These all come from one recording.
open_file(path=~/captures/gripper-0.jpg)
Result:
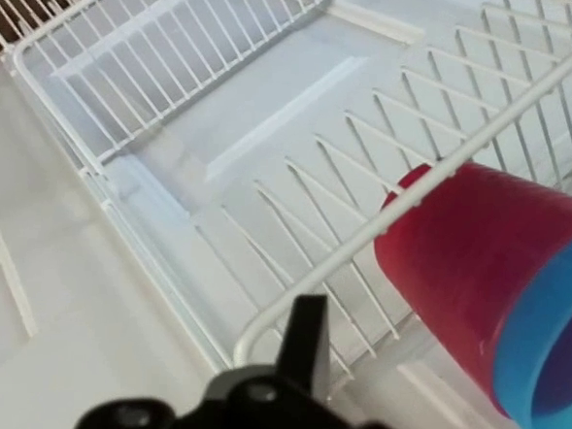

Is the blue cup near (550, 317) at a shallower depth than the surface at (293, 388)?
no
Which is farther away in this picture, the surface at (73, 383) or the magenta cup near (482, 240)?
the surface at (73, 383)
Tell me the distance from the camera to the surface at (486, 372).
20.2 centimetres
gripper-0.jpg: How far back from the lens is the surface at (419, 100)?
43.4 centimetres
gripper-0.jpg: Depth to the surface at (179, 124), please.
56.3 centimetres
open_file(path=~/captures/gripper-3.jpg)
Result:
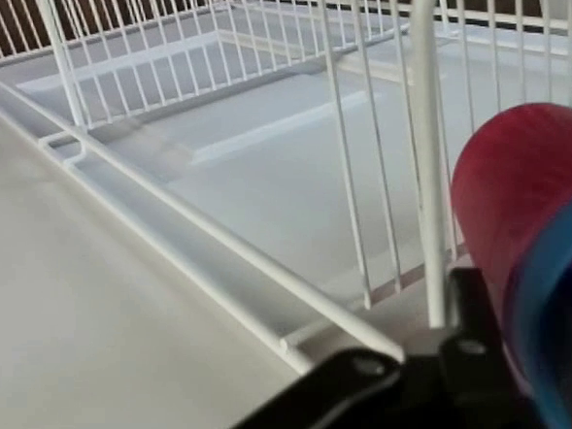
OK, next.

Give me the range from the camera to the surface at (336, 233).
34.3 centimetres
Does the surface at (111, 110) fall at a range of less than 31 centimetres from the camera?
no
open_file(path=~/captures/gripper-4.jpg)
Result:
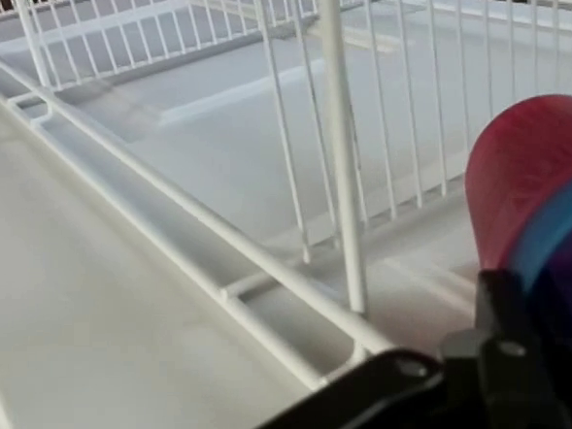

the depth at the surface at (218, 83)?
51.7 centimetres
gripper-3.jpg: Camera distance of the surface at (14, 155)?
57.6 centimetres
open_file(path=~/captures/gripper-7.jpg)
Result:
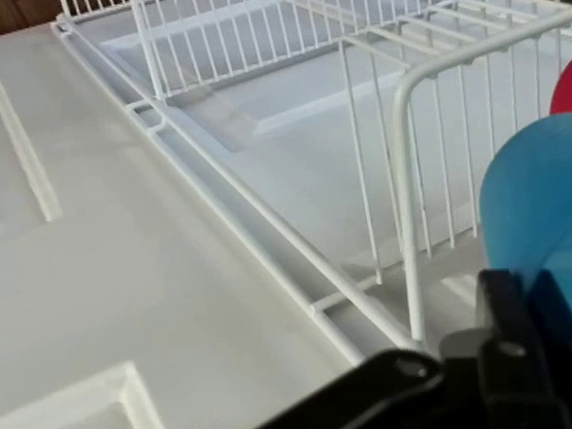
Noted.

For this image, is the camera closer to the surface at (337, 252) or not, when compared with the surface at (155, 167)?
yes
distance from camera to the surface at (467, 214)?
36.1 centimetres
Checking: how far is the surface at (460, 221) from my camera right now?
35.6 centimetres
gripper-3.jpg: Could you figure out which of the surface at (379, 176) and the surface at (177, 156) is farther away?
the surface at (177, 156)
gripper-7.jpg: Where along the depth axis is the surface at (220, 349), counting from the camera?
31.9 centimetres
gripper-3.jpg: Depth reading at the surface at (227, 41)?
73.6 centimetres
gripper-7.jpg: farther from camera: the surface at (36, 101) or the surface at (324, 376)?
the surface at (36, 101)
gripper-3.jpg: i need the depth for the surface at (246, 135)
49.5 centimetres
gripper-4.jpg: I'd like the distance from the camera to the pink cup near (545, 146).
18.1 centimetres
